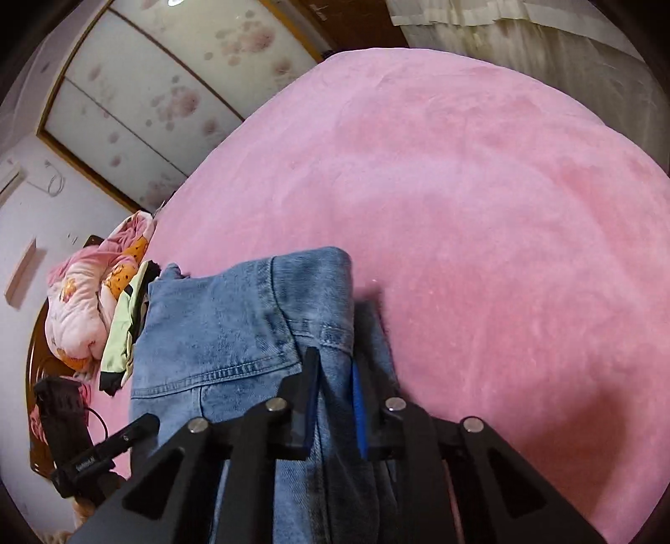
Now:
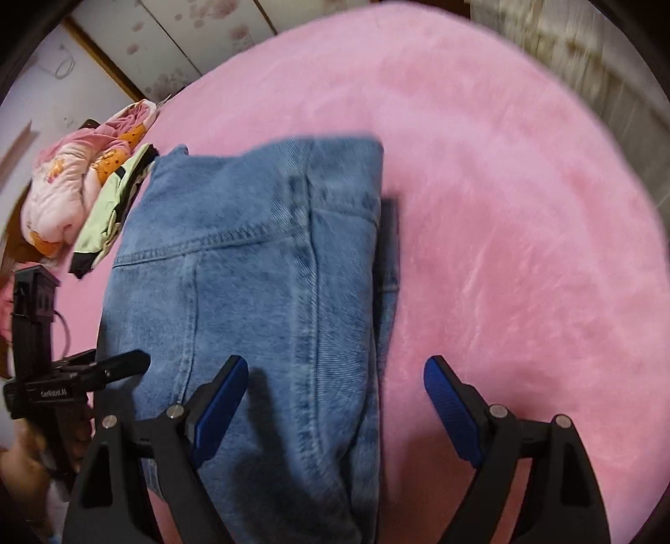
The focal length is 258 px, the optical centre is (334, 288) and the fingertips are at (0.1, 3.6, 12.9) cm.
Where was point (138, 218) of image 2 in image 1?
[143, 352]
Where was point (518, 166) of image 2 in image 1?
[500, 194]
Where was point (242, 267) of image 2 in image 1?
[243, 401]
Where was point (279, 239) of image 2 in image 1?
[272, 372]
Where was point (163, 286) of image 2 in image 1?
[179, 418]
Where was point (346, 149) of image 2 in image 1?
[309, 271]
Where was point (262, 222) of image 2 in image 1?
[252, 358]
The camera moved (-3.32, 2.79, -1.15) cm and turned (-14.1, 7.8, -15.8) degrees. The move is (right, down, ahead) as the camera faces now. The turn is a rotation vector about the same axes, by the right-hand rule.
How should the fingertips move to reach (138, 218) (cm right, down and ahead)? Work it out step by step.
In image 1: (143, 352)
Lens distortion: large, but it has little effect on this depth
Without the rotation = (143, 352) rotated by (14.1, -7.8, 15.8) degrees = (81, 226)
Shift in x = 81 - 138 = -57 px
Pixels from centre = 81 - 334 = -253 px
Depth = (focal length * move right - pixels from centre * move ahead) / shift = (258 * (-3.32) - (-253) * (-1.15)) / (-57) = (-856.56 - 290.95) / (-57) = -1147.51 / (-57) = 20.1 cm
Right of the camera: about -20.2 cm
Down from the camera: about -7.3 cm
Offset = (right, down, depth) - fingertips = (-20.2, -7.3, 20.1) - (0.1, 3.6, 12.9) = (-20.3, -10.9, 7.2) cm
If I closed now, would that point be between the fingertips? no
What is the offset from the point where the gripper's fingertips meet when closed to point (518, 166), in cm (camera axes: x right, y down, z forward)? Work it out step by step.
In image 1: (500, 194)
Lens distortion: too large to triangulate
Depth: about 12.9 cm
Right of the camera: about 12.8 cm
Down from the camera: about -8.5 cm
Offset = (right, down, depth) - fingertips = (12.8, -8.5, 12.9) - (0.1, 3.6, 12.9) = (12.7, -12.1, 0.0) cm
If I closed now, would that point be between the fingertips? no
